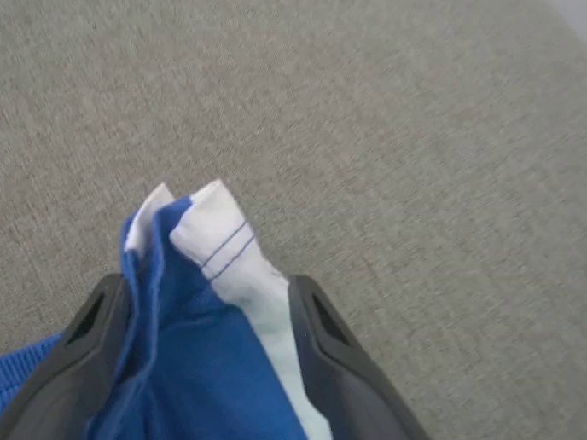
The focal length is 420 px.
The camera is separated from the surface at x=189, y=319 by 14.3cm.
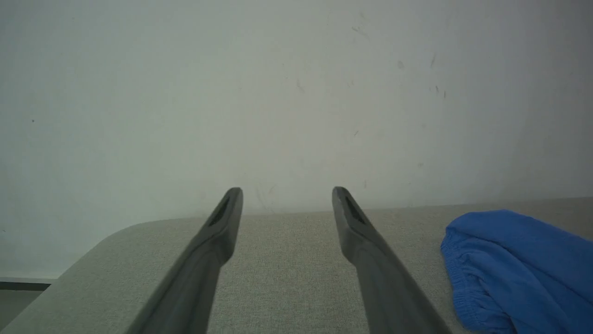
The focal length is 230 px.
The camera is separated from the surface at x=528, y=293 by 17.5cm.
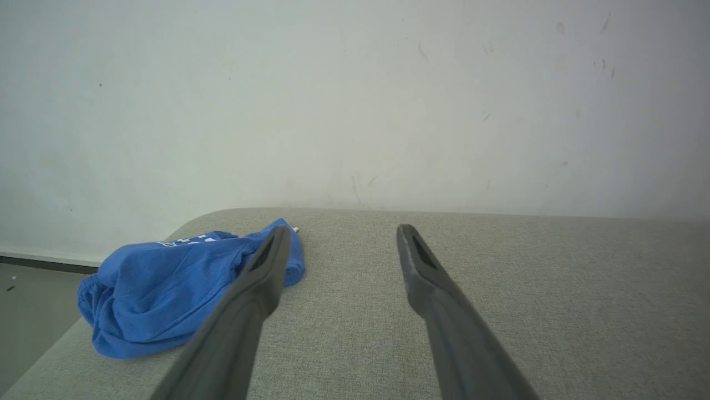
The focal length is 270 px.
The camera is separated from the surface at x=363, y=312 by 26.6cm.
